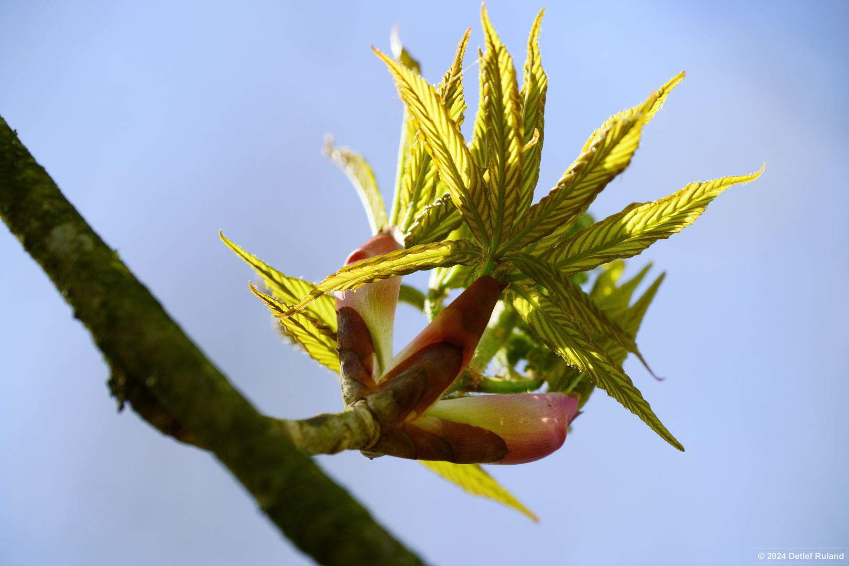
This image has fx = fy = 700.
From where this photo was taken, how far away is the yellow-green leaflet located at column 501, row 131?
Estimated at 121 millimetres.
